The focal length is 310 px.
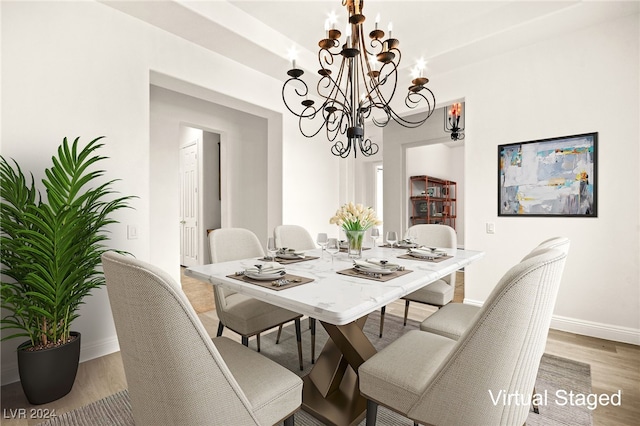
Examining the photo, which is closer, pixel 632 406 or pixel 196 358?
pixel 196 358

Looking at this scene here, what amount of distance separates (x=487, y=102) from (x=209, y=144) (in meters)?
4.32

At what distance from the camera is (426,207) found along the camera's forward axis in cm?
667

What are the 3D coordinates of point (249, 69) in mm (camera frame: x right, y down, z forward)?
(-757, -1541, 3359)

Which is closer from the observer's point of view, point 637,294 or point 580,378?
point 580,378

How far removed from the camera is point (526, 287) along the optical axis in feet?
2.71

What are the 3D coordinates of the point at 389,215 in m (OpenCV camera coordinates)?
(1.25, 0.05, 5.64)

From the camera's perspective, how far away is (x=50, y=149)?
207cm

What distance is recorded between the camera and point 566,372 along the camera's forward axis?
2.06m

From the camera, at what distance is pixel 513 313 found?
2.75ft

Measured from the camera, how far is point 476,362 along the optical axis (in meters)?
0.88

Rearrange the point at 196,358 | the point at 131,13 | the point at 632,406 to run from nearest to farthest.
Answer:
1. the point at 196,358
2. the point at 632,406
3. the point at 131,13

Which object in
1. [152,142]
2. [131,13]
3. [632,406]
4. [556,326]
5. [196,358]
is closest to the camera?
[196,358]

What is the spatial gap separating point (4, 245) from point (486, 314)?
243 cm

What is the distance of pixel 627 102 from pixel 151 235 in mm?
4824

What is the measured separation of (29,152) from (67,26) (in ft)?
3.01

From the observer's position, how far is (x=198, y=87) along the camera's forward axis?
2.94 meters

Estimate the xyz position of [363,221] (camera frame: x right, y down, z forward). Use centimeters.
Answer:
(28, 5, 201)

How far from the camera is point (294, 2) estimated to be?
260 centimetres

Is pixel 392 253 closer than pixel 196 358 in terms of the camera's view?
No

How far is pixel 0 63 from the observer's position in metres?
1.90

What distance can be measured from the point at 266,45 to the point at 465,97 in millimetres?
2130

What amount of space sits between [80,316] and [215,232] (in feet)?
3.64
